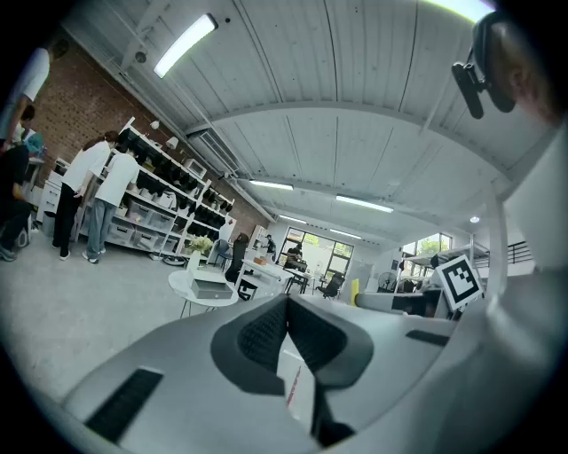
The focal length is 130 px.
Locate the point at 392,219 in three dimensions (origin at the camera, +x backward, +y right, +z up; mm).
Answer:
(-3112, 3056, 222)

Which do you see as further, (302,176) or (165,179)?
(302,176)

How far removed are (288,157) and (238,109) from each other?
130.6cm

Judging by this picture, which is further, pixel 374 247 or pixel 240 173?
pixel 374 247

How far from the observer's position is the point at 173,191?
7.047 ft

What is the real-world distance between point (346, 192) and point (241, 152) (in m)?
2.654

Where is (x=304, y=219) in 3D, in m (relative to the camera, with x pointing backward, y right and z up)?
(-5.093, 0.840, 0.306)

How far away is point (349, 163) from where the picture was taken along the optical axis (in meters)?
2.094

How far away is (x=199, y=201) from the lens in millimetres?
2693

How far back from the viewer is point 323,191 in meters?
3.014

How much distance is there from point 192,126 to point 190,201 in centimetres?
169.6

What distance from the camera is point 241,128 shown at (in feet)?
6.878

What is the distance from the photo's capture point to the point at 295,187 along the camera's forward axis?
3.227 metres

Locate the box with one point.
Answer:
[213,290]

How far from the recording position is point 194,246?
85.5 cm

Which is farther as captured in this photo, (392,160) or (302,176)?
(302,176)

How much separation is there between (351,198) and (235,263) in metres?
2.466

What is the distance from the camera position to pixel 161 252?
6.787ft
